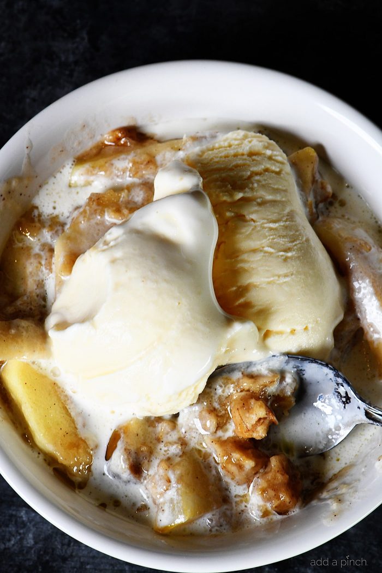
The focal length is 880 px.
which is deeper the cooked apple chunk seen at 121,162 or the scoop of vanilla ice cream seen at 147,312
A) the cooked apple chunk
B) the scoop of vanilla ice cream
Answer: A
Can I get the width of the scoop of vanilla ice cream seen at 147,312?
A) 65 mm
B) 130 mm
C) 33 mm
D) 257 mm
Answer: A
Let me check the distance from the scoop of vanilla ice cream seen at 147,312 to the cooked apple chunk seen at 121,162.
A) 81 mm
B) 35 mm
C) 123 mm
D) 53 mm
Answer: A
